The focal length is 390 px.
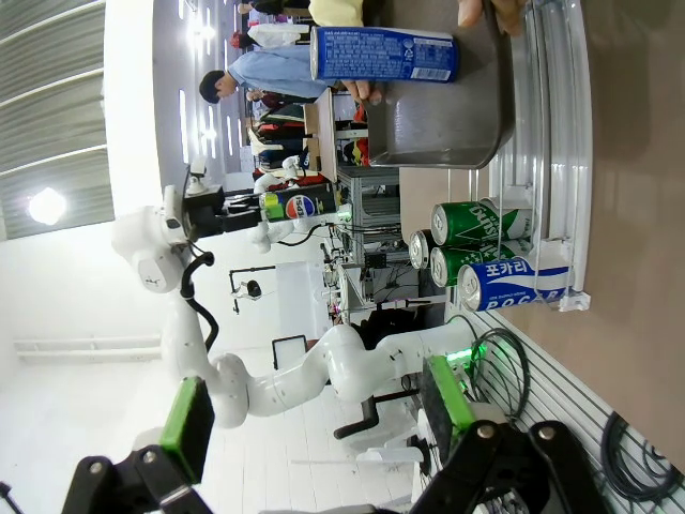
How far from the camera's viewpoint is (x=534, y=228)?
47.2cm

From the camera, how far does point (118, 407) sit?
333.4 centimetres

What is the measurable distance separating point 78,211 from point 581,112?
4.61m

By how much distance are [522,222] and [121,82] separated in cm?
427.1

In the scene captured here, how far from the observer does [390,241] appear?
10.292ft

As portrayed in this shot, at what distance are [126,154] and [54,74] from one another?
1347 mm

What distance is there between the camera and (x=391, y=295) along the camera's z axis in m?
3.73

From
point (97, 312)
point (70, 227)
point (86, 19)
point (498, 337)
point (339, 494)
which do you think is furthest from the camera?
point (97, 312)

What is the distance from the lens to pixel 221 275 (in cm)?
422.5

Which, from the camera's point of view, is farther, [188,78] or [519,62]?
[188,78]

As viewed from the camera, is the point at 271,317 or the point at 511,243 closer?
the point at 511,243

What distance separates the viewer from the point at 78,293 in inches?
151.35

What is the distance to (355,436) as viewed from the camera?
3026 mm

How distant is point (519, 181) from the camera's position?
0.49 meters

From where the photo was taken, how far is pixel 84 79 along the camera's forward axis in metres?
3.12

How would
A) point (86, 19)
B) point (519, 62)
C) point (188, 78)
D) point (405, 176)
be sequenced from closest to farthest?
point (519, 62) → point (405, 176) → point (86, 19) → point (188, 78)

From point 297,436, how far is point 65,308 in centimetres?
322.8

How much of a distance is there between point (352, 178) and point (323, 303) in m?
1.00

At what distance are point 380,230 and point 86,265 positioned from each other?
3378mm

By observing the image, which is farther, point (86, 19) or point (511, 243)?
point (86, 19)

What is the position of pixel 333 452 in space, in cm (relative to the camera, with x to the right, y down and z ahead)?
(-8.1, 148.8, 284.7)

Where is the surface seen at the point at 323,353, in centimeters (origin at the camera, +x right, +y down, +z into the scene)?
(-5.0, 22.4, 96.7)

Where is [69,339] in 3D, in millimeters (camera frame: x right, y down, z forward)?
(-3437, 927, 3929)
